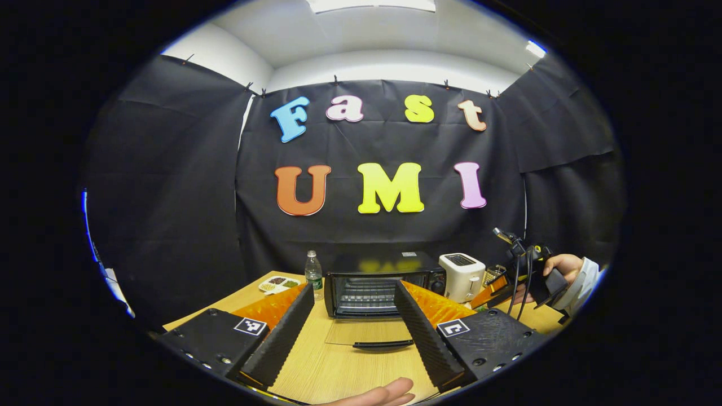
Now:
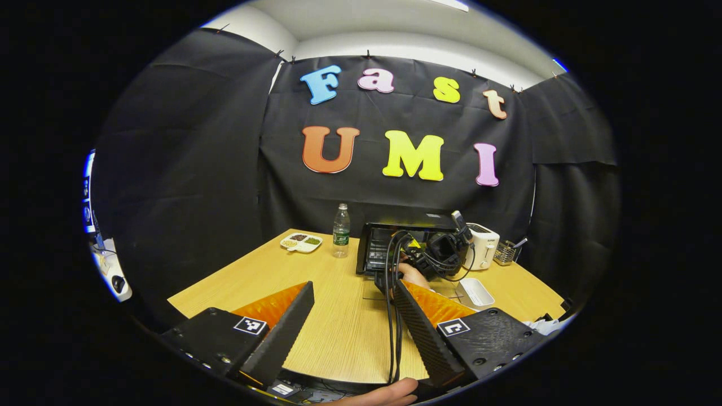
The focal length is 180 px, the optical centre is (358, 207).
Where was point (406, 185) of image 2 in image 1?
[385, 221]
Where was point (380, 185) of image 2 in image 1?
[357, 223]
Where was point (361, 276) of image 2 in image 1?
[334, 319]
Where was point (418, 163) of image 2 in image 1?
[395, 195]
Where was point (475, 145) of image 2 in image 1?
[455, 166]
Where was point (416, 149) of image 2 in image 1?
[392, 180]
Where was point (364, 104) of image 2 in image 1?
[334, 137]
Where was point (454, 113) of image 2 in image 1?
[430, 134]
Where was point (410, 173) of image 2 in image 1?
[388, 208]
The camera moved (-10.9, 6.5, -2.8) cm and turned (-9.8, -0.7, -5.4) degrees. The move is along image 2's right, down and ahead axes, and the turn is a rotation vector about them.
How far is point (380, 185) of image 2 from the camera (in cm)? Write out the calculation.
Match in image 1: (357, 223)
Lens distortion: small
Corrected for the turn = (357, 223) rotated by (9.8, 0.7, 5.4) degrees = (359, 192)
Parallax in x = 359 - 380 = -21 px
Pixels from centre = 359 - 358 = 1 px
Depth = (focal length · move right - pixels from centre · move ahead) / parallax = (180 · (-10.9) - 1 · (-2.8)) / (-21) = (-1962 - (-2.8)) / (-21) = -1959.2 / (-21) = 93.3 cm
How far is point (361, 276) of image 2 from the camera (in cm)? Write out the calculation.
Match in image 1: (334, 319)
Lens distortion: too large to triangulate
Depth by eye ≈ 51.8 cm
